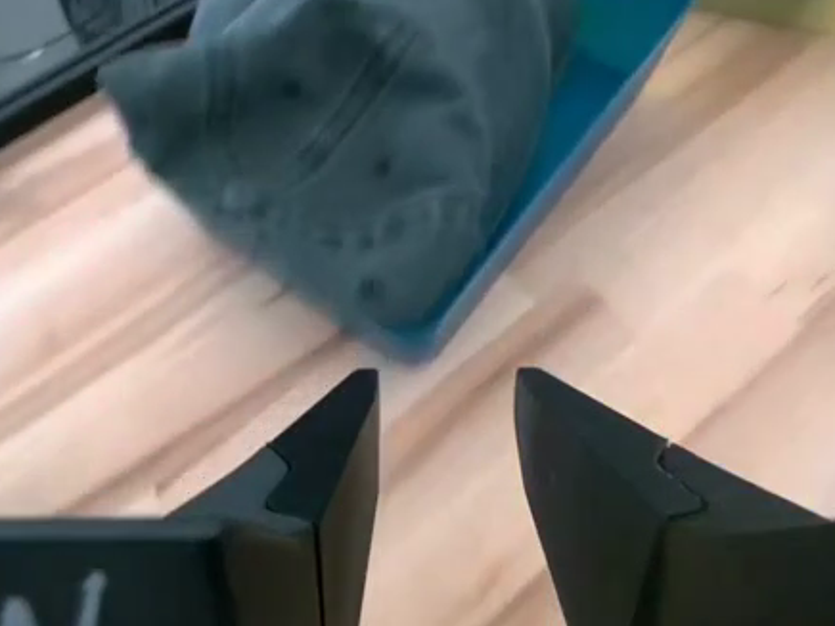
**Question:** What is the two-direction offset between the gripper axis and the blue bin located at (619, 39), in cm? Roughly is fine.
**Answer:** right: 12; up: 7

**Question:** tcp to the blue bin located at (619, 39) along the approach axis, how far
Give it in cm. Roughly is fine.
**Answer:** 30

